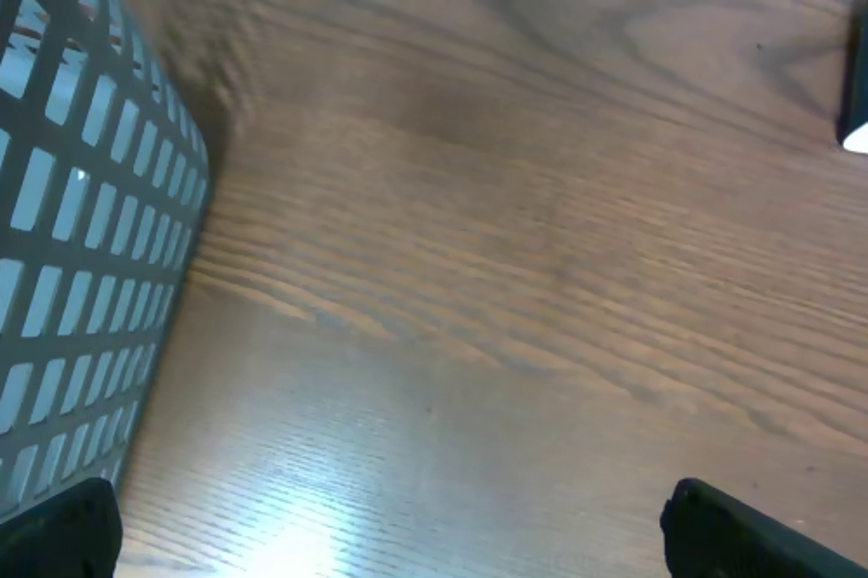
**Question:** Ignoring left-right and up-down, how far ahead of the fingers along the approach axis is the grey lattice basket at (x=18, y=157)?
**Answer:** I'd say 0.104 meters.

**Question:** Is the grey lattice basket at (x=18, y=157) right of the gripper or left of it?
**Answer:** Left, as far as I can tell.

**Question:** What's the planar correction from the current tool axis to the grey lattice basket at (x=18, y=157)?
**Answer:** Shift 0.112 meters left and 0.040 meters up.

